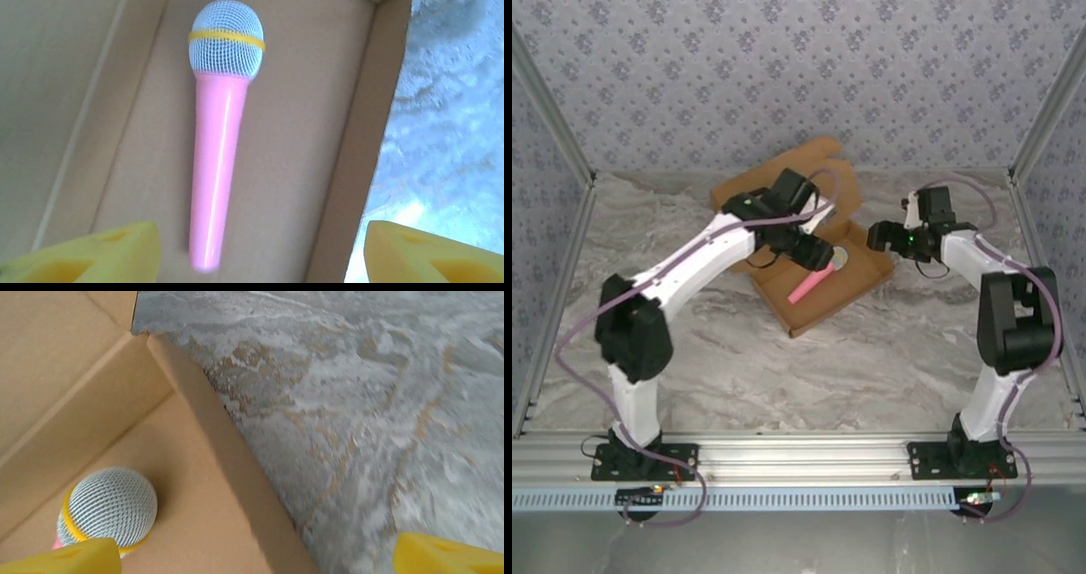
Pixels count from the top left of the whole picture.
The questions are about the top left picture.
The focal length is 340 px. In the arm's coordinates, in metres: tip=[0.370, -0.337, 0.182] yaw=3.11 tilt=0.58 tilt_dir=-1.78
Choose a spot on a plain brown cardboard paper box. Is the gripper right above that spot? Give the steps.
Plain brown cardboard paper box: pixel (356, 121)
Spot straight below the gripper: (237, 186)
Gap right in the image: about 0.088 m
Gap up in the image: about 0.048 m
Image right, in the arm's axes = (cos(yaw), sin(yaw)) = (cos(3.11), sin(3.11)) = (-1.000, 0.032)
Image up, in the arm's axes = (-sin(yaw), cos(yaw)) = (-0.032, -1.000)
Move = gap right * image right + gap up * image up = 0.088 * (-1.000, 0.032) + 0.048 * (-0.032, -1.000) = (-0.090, -0.045) m
Target = tip + move = (0.370, -0.337) + (-0.090, -0.045) = (0.280, -0.382) m
Distance to move = sqrt((-0.090)^2 + (-0.045)^2) = 0.101 m
Lined up (within 0.02 m)? 0.101 >= 0.02, so no
